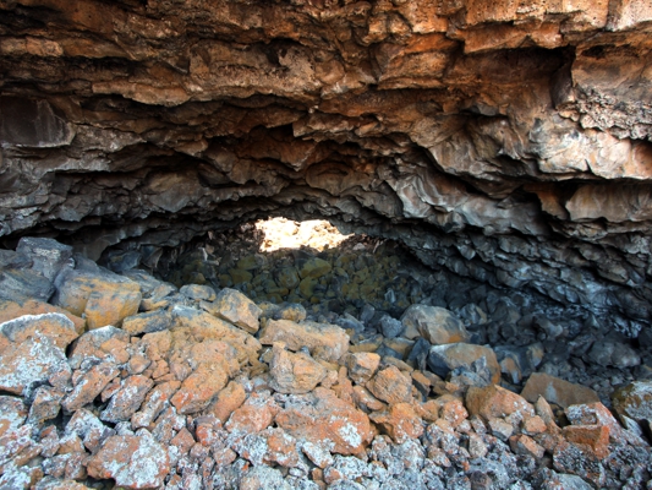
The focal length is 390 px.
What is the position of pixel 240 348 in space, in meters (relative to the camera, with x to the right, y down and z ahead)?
(-0.67, 0.81, 3.07)

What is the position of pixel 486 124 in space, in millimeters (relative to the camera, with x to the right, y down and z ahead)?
(1688, -1268, 4133)

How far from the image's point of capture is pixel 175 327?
3.07 meters

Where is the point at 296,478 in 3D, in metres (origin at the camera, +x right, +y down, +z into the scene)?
(-0.17, 1.33, 2.24)

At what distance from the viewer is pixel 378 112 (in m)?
4.27

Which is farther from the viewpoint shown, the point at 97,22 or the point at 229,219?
the point at 229,219

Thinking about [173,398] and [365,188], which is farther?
[365,188]

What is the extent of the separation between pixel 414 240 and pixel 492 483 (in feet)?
17.4

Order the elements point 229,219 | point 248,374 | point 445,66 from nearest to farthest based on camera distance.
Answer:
point 248,374, point 445,66, point 229,219

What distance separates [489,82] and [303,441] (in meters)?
3.35

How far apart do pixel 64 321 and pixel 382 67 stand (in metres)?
3.07

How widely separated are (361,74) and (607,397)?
433 centimetres

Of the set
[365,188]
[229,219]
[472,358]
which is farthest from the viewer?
[229,219]

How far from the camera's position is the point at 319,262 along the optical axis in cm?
899

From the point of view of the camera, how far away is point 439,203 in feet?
18.9

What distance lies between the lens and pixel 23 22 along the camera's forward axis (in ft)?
8.96

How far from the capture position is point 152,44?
3005 mm

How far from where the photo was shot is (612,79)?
10.4ft

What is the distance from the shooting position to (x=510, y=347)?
5.70 meters

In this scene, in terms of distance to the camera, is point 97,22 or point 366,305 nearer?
point 97,22

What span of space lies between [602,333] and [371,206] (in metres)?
3.85

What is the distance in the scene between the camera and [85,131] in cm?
409

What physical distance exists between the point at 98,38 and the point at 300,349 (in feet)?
9.23
